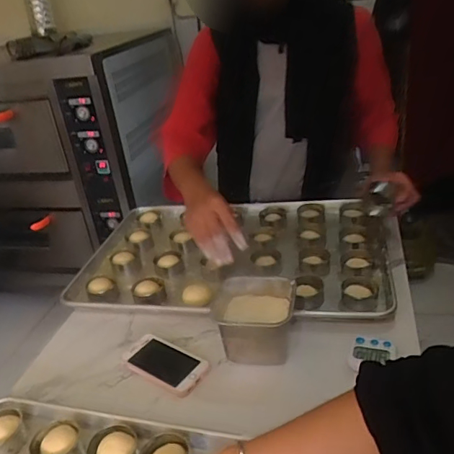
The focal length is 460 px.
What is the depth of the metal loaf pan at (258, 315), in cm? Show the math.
Opposite edges: (253, 276), (253, 364)
Real size ≈ 13.4 cm
Size in pixels = 364 - 276 = 88 px
Distance from the camera = focal length × real size / size in pixels = 460 × 13.4 / 88 = 70.0 cm
